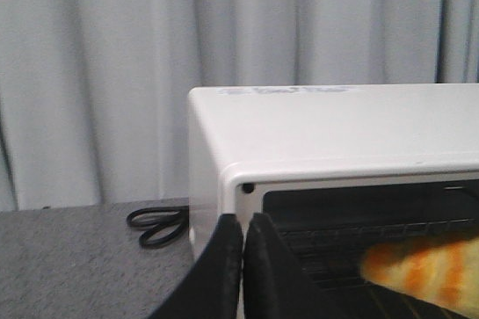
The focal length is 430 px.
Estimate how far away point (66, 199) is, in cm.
60.5
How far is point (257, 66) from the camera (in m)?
0.591
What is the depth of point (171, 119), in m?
0.570
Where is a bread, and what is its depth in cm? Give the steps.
Position in the image: (468, 273)
Edges: (442, 235), (442, 307)
Size in pixels = 307 − 235 = 72 px
Real size ≈ 5.3 cm
Distance from the camera = focal length × real size / size in pixels = 430 × 5.3 / 72 = 31.7 cm
